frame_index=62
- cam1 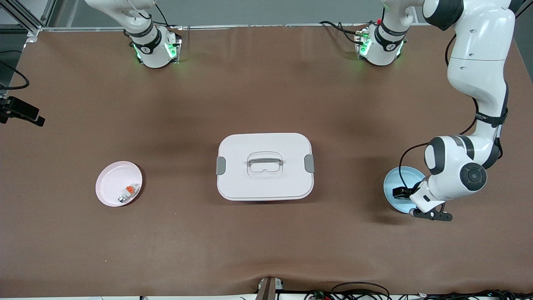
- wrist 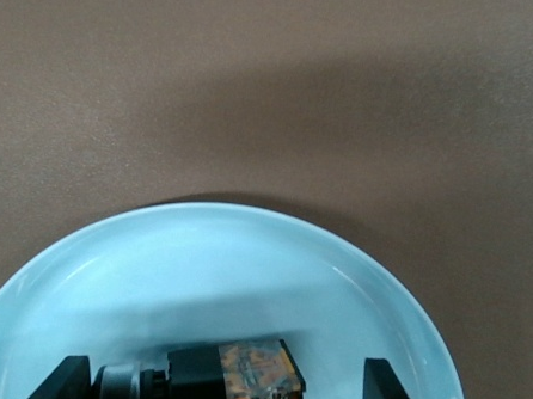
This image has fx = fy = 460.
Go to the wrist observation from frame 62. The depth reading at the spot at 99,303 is 161 mm.
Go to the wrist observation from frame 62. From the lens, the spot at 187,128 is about 164 mm away.
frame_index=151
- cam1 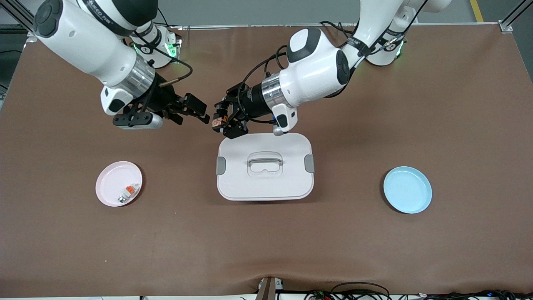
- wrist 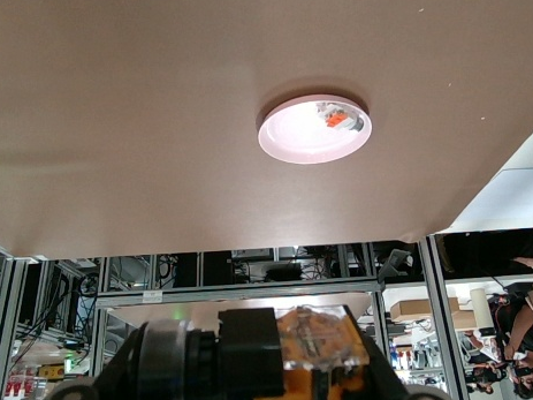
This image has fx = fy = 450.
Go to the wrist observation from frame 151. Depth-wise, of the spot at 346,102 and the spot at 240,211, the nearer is the spot at 346,102.
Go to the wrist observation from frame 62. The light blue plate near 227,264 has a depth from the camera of 160 mm.
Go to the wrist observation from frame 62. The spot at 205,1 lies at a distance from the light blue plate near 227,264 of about 90 mm.
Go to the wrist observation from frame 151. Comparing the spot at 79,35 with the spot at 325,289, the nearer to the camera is the spot at 79,35.
